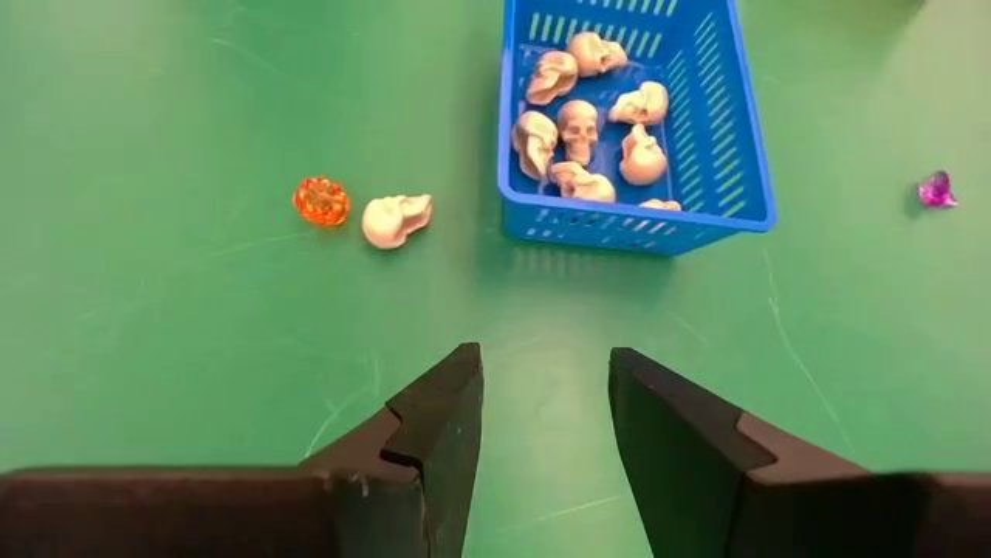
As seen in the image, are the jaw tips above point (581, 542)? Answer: Yes.
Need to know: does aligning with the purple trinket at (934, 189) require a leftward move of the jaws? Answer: No.
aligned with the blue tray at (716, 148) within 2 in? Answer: No.
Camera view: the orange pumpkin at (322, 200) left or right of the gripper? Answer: Left.
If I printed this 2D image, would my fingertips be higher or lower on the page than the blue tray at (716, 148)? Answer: Lower.
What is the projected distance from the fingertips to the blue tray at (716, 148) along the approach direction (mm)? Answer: About 149 mm.
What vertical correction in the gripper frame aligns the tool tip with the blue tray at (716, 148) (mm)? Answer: 32 mm up.
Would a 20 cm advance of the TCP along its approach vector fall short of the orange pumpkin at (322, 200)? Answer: No.
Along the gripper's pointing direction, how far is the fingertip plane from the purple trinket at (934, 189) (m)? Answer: About 0.199 m.
